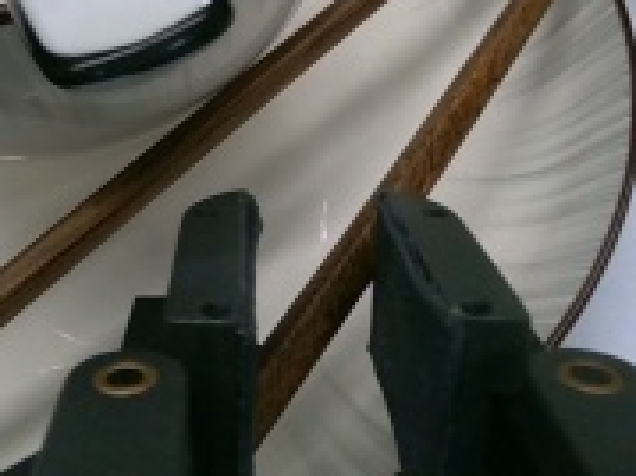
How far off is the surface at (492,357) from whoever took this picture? 7.4 cm
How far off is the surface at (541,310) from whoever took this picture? 11.7 cm
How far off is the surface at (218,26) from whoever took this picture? 6.4 cm
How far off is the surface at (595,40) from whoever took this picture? 14.1 cm
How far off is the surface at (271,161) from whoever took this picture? 15.5 cm
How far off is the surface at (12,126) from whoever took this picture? 10.6 cm
